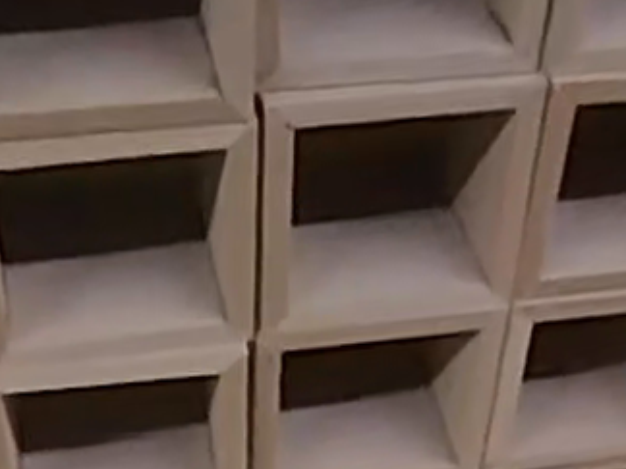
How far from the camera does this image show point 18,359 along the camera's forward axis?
29.7 cm

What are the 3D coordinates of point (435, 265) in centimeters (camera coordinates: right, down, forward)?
(3.0, 0.7, 32.6)

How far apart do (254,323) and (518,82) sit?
79mm

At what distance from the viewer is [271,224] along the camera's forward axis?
0.947ft

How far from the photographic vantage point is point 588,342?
0.384 m

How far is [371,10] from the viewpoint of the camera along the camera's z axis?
290 mm

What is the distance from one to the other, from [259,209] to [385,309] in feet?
0.159

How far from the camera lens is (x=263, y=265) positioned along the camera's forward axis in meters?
0.296

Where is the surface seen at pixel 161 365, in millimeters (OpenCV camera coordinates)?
(-34, 30, 304)

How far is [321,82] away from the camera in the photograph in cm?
27.4

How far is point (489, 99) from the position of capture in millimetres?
283

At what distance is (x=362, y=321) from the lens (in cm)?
31.6

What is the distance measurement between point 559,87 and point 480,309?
0.199ft

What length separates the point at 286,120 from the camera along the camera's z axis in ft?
0.896

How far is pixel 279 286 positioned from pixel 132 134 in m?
0.053

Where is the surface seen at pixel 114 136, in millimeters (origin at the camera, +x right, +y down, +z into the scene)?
(-39, -19, 268)
